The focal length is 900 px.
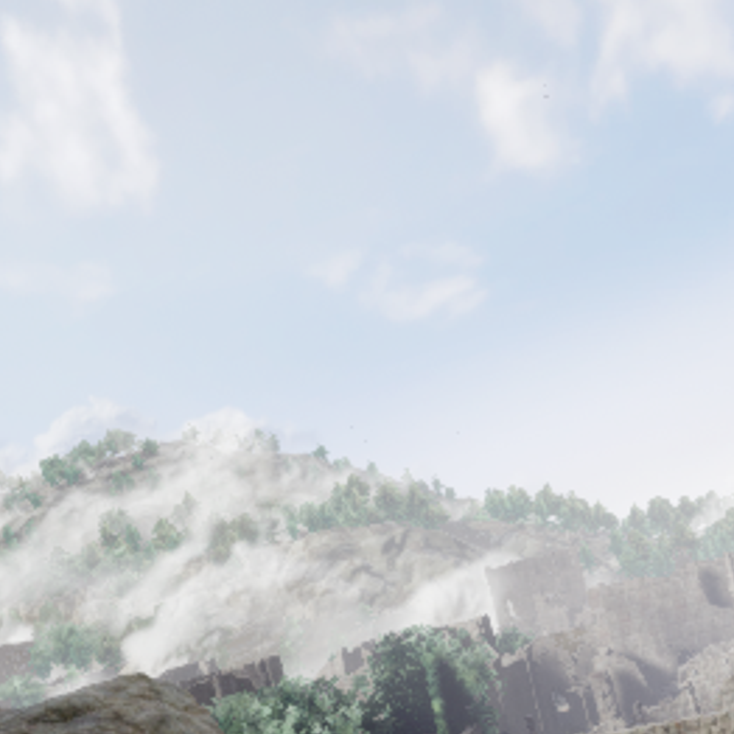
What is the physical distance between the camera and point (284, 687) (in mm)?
40078

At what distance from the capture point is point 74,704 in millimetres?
15032

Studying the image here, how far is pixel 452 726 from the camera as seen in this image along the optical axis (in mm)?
53125

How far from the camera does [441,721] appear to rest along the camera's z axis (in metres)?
53.8

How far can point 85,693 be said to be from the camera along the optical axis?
15.7 m
